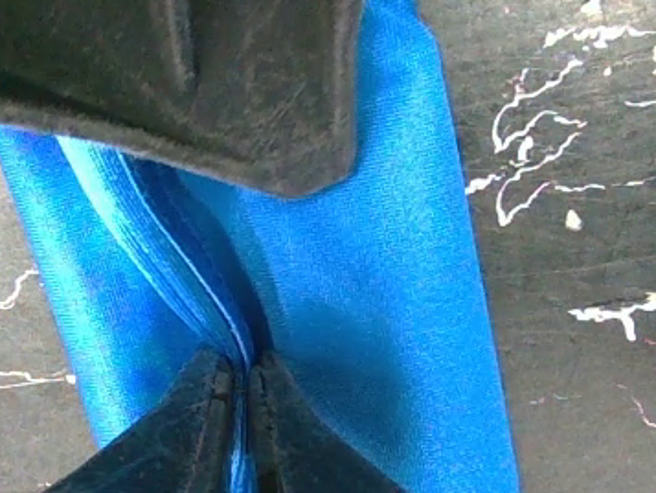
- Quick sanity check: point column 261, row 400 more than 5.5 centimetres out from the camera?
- yes
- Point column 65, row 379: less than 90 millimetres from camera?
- no
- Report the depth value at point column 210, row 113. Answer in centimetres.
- 10.4 centimetres
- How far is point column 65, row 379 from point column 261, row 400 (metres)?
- 0.063 metres
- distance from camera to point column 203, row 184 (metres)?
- 0.134 metres
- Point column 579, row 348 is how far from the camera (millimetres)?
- 150 millimetres
